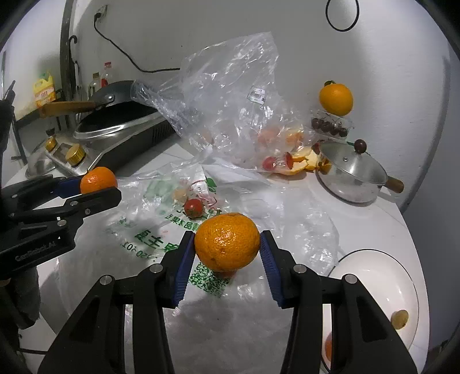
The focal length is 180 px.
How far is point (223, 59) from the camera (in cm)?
23.6
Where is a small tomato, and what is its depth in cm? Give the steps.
Position in the image: (193, 207)
Edges: (193, 198), (193, 219)
Size in the image = 219 - 198 = 21 px
Actual size ~ 2.8 cm
Distance from the camera = focal length * actual size / size in the image = 180 * 2.8 / 21 = 24.0 cm
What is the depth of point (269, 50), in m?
0.246
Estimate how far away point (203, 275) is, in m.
0.178
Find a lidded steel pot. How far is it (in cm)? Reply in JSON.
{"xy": [352, 175], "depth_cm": 24.8}
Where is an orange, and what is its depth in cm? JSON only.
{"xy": [335, 99], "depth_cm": 33.8}
